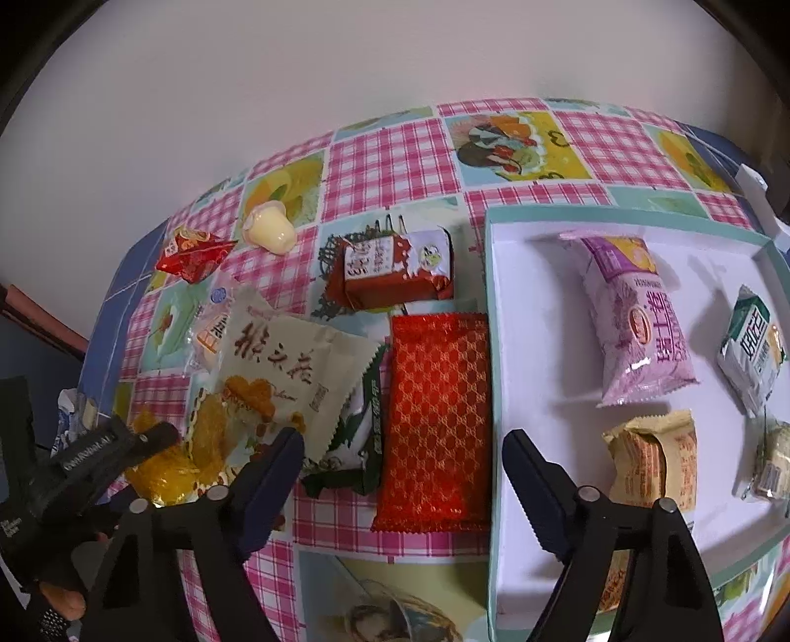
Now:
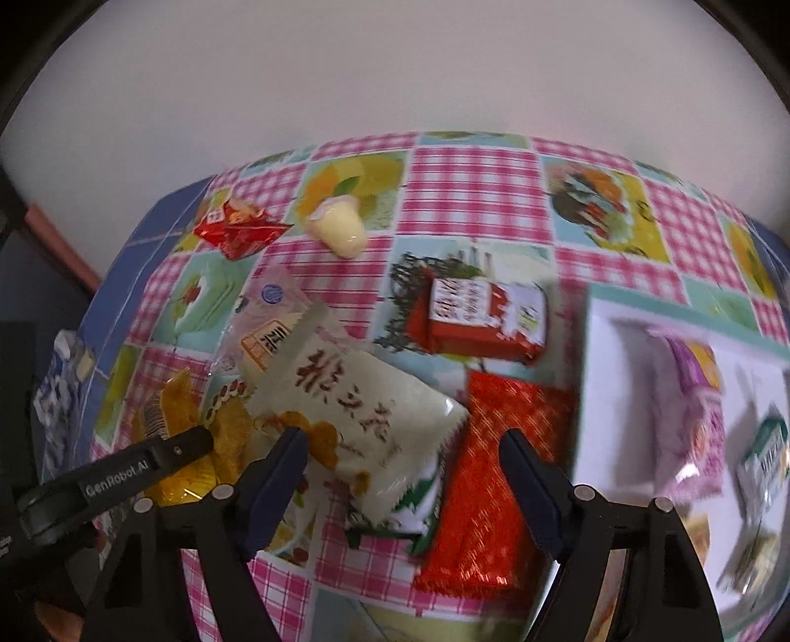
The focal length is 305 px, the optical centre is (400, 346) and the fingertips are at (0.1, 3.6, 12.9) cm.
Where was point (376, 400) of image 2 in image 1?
[298, 351]
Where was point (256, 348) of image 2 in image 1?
[209, 338]
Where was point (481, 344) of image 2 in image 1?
[391, 289]
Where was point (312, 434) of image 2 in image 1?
[251, 391]
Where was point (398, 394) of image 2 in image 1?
[316, 343]
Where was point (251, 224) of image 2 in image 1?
[200, 248]
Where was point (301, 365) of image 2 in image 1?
[237, 339]
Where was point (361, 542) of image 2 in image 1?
[323, 494]
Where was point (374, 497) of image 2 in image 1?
[312, 438]
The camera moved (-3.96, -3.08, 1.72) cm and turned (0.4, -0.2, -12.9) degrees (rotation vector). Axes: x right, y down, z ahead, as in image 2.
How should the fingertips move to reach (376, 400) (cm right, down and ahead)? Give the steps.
Match in image 1: (298, 351)
Lens distortion: small
Without the rotation = (298, 351) rotated by (-0.4, 0.2, 12.9) degrees = (300, 330)
Disparity in x = 300 - 376 = -76 px
Pixels from centre = 300 - 400 = -100 px
Depth = (focal length × move right - pixels from centre × move ahead) / disparity = (305 × (-3.96) - (-100) × 1.72) / (-76) = (-1207.8 - (-172)) / (-76) = -1035.8 / (-76) = 13.6 cm
Right of the camera = (x - centre x) × depth / focal length = (376 - 400) × 13.6 / 305 = -1.1 cm
Down from the camera = (y - centre y) × depth / focal length = (400 - 346) × 13.6 / 305 = 2.4 cm
Offset = (right, down, depth) - fingertips = (-1.1, 2.4, 13.6) - (0.1, 3.6, 12.9) = (-1.2, -1.2, 0.7) cm
Between the fingers? maybe
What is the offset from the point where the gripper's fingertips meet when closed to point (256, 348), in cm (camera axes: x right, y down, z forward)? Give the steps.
Match in image 1: (209, 338)
Lens distortion: too large to triangulate
Depth by eye ≈ 14.6 cm
Right of the camera ≈ -7.4 cm
Down from the camera ≈ 0.1 cm
Offset = (right, down, depth) - fingertips = (-7.4, 0.1, 14.6) - (0.1, 3.6, 12.9) = (-7.5, -3.5, 1.7) cm
Between the fingers? no
